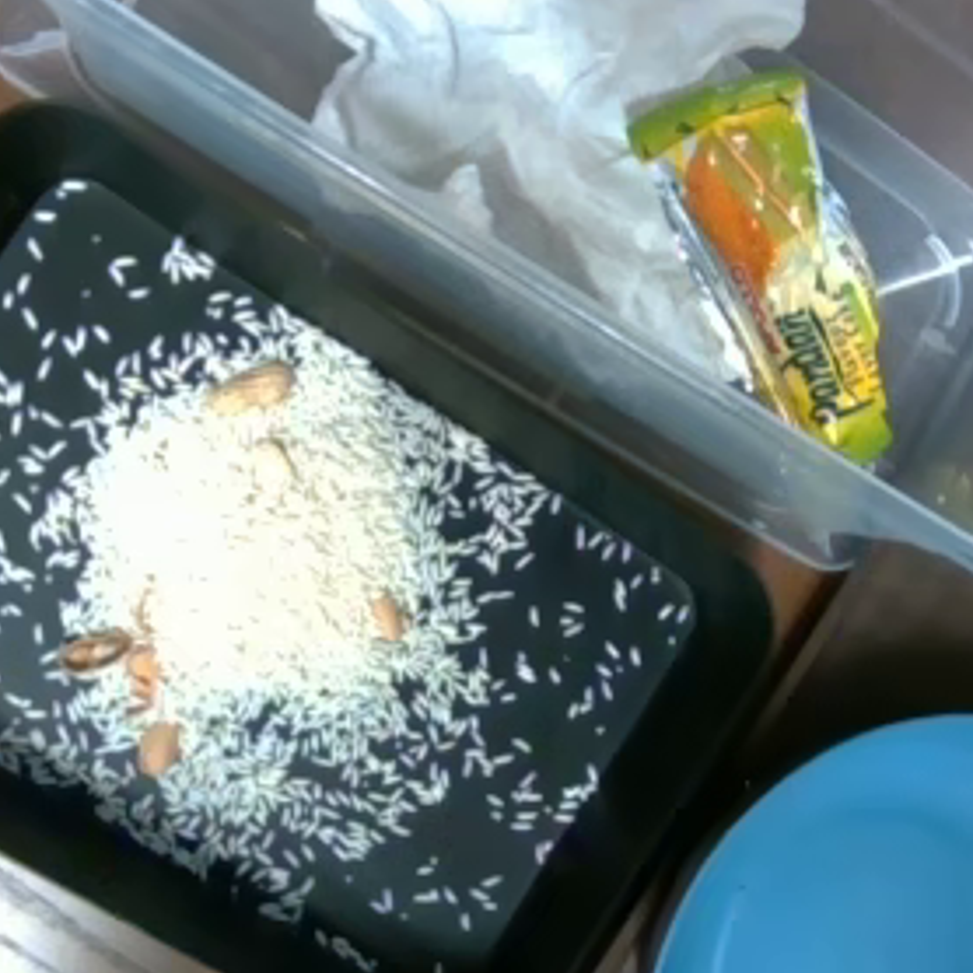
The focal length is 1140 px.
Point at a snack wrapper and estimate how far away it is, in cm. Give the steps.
Location: (726, 145)
Edge pixels: (714, 301), (859, 249)
Size in the image = √((859 - 714)² + (301 - 249)²) = 154 px
True size ≈ 4.8 cm
Depth = focal length × true size / size in the image = 1140 × 4.8 / 154 = 35.5 cm
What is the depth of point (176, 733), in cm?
35.6
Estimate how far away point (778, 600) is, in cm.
39.2
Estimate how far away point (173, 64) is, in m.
0.264
